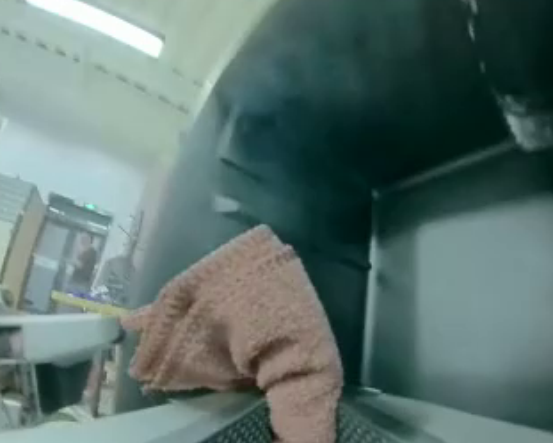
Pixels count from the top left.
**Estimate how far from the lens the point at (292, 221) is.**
33.1 centimeters

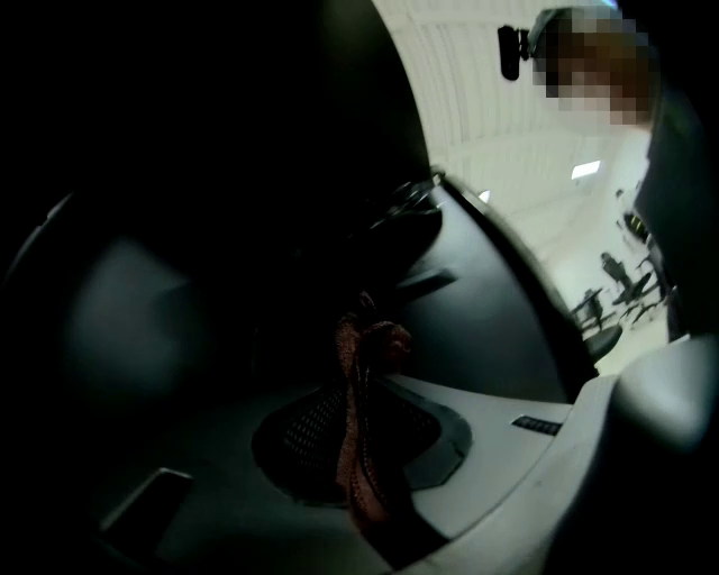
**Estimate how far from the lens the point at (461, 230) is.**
17.9 centimeters

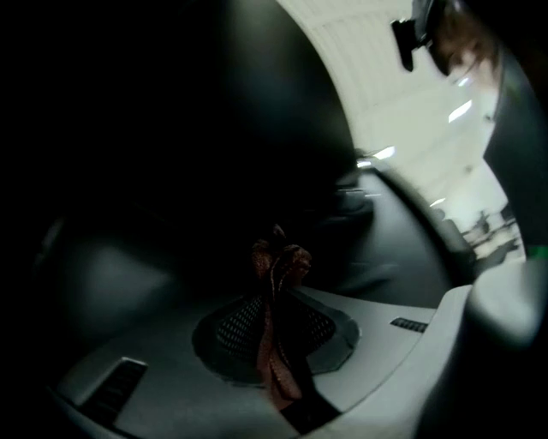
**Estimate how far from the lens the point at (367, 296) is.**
10.4 centimeters

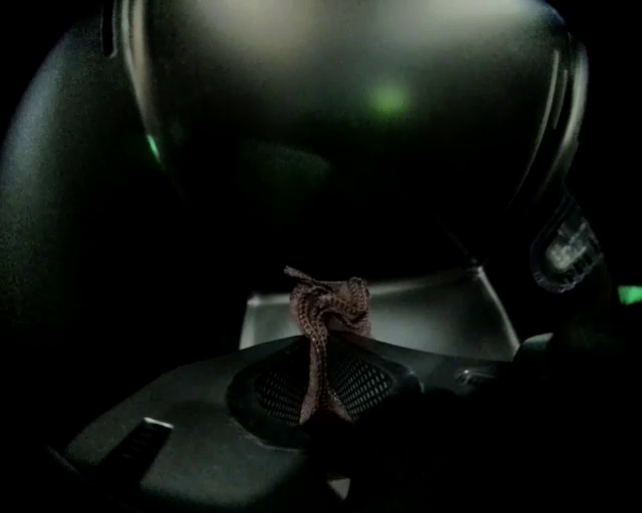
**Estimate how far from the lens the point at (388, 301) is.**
13.3 centimeters

